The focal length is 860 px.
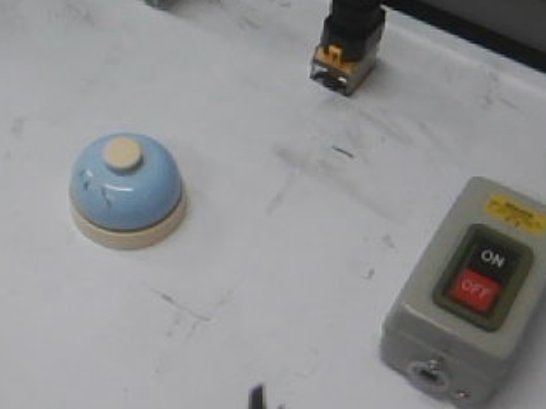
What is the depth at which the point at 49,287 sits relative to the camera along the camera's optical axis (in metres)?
0.432

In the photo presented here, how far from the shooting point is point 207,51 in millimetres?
550

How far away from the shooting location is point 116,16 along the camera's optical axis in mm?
562

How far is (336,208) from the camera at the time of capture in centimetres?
48.1

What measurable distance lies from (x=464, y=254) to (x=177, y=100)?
8.13 inches

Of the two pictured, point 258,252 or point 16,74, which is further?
point 16,74

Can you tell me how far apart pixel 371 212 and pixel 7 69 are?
0.237 m

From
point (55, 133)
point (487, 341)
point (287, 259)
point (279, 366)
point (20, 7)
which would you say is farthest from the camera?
point (20, 7)

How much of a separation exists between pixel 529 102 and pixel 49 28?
0.303m

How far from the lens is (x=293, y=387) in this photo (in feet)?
1.346

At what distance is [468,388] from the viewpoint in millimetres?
397

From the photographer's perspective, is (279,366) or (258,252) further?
(258,252)

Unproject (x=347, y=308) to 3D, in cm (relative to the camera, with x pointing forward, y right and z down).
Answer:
(44.0, 3.8, 5.3)

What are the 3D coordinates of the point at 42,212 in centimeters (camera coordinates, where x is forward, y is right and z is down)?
(46.0, -12.4, 0.4)

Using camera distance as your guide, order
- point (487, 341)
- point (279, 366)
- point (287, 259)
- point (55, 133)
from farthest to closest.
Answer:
point (55, 133) > point (287, 259) > point (279, 366) > point (487, 341)

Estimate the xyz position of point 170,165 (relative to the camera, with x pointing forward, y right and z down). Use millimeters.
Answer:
(450, -54, -21)

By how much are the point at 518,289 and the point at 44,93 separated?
0.967 ft

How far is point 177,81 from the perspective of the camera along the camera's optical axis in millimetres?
531

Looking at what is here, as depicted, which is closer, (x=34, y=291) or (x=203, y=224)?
(x=34, y=291)

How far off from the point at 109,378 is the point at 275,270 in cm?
10.5

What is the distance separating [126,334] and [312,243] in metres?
0.112

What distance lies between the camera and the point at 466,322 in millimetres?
382

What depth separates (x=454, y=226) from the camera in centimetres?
41.5
